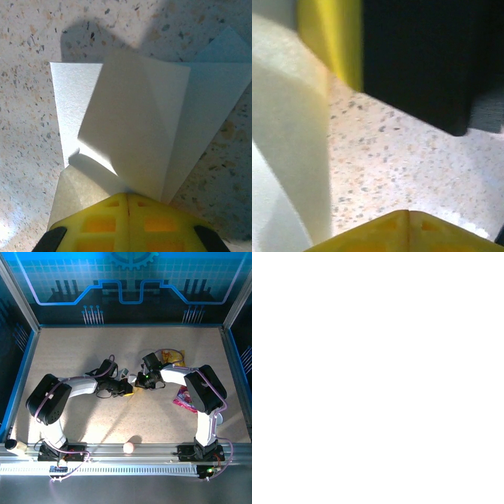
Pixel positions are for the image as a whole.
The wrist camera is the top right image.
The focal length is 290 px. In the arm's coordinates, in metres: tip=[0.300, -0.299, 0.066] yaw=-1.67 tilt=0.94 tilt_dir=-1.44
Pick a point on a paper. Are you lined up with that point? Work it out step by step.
Paper: pixel (262, 112)
Spot straight below the gripper: (315, 182)
Gap right in the picture ≈ -0.017 m
Gap up in the picture ≈ 0.033 m
Picture right, in the arm's axes = (cos(yaw), sin(yaw)) = (cos(-1.67), sin(-1.67)) = (-0.099, -0.995)
Picture up, in the arm's axes = (-sin(yaw), cos(yaw)) = (0.995, -0.099)
Move = gap right · picture right + gap up · picture up = -0.017 · (-0.099, -0.995) + 0.033 · (0.995, -0.099) = (0.035, 0.014) m
Goal = tip + move = (0.300, -0.299) + (0.035, 0.014) = (0.335, -0.285) m
Distance to move = √(0.035² + 0.014²) = 0.038 m
Lined up (within 0.02 m)? 0.038 ≥ 0.02, so no
